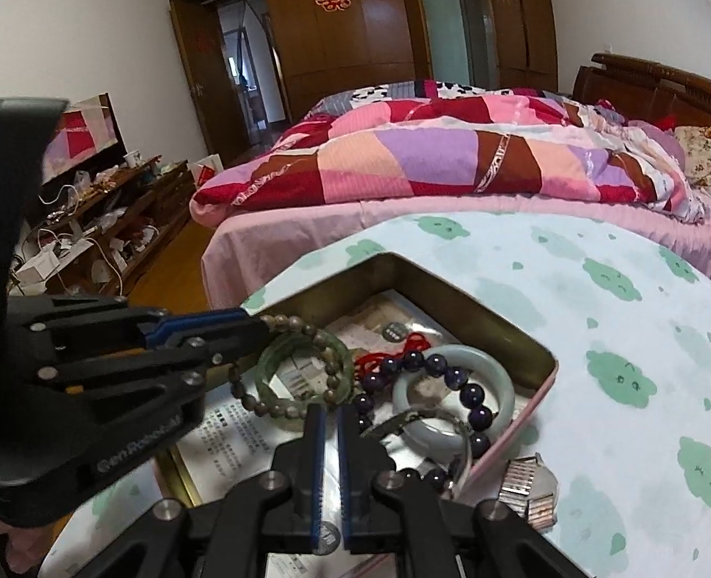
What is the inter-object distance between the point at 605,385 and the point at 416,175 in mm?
673

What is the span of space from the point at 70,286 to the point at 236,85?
11.039 feet

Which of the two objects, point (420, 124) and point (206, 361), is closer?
point (206, 361)

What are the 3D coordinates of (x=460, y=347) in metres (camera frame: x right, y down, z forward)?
(0.067, 0.036, 0.203)

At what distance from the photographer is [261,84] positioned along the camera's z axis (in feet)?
12.412

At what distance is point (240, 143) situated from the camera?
3581mm

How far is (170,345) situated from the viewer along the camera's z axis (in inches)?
4.79

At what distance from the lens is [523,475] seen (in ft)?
0.463

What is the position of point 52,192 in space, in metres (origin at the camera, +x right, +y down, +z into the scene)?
(-1.505, -0.561, 1.138)

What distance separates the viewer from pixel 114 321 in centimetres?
12.0

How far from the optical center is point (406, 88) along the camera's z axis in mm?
1710

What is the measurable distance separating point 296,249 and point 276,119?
420.0cm

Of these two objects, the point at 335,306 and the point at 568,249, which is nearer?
the point at 335,306

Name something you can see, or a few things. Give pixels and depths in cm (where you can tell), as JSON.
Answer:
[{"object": "pale jade bangle", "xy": [496, 378]}, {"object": "open metal tin", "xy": [453, 290], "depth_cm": 21.1}, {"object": "dark purple bead bracelet", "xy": [425, 364]}, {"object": "grey-brown bead bracelet", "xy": [293, 328]}, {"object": "cloud-print tablecloth", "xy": [612, 422]}, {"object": "metal watch band", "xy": [529, 485]}]

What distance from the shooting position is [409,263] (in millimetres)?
237

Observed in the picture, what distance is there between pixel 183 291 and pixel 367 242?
1.349 metres

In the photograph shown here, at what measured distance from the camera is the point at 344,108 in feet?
4.816

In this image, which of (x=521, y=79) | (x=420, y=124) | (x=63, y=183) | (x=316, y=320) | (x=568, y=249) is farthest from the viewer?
(x=521, y=79)
